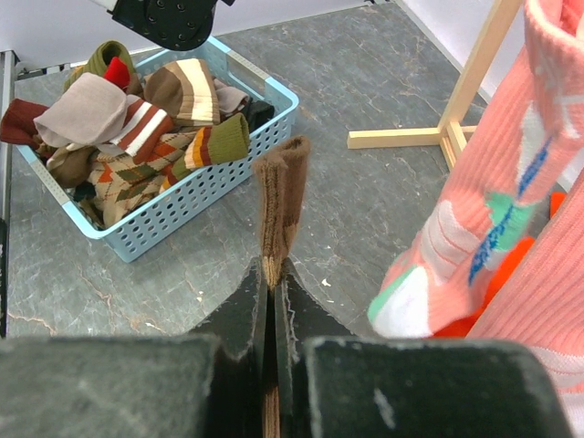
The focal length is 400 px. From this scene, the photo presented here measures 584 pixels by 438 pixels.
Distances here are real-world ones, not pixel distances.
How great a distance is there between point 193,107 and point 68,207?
172 mm

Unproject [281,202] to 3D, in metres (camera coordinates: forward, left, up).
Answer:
(0.115, 0.003, 0.005)

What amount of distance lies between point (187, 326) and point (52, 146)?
0.264m

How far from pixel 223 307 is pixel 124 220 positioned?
1.106 feet

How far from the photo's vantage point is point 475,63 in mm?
455

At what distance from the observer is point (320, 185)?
52.6cm

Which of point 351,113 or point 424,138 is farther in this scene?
point 351,113

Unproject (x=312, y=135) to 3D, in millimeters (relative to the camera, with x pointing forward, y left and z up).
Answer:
(574, -29, 121)

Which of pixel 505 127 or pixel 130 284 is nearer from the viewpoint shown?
pixel 505 127

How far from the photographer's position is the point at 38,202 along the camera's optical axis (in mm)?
504

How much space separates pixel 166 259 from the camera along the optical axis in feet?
1.517

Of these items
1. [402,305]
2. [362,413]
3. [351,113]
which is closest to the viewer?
[362,413]

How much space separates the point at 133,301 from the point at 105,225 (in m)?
0.091

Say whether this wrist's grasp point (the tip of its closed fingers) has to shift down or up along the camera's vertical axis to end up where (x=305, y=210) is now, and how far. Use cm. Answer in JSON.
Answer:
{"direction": "up", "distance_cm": 2.8}

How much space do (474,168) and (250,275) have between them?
0.138 m

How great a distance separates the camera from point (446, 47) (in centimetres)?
69.3

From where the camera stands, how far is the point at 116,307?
431mm

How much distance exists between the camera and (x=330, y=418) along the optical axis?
0.030m

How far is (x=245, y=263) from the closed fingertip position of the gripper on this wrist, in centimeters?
31.9

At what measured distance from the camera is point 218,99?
509mm

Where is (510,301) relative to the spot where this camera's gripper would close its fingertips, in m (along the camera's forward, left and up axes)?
(0.029, -0.105, -0.020)

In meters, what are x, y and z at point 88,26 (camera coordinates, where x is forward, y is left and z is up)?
(0.685, 0.362, 0.344)

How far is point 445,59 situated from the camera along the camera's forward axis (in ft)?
2.208

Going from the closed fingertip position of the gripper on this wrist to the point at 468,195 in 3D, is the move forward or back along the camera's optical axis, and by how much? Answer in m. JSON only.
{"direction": "forward", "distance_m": 0.059}

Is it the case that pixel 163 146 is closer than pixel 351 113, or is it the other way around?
pixel 163 146

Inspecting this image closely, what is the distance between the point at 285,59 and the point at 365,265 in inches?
15.48

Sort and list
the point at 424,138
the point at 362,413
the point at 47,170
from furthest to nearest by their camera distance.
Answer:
1. the point at 424,138
2. the point at 47,170
3. the point at 362,413
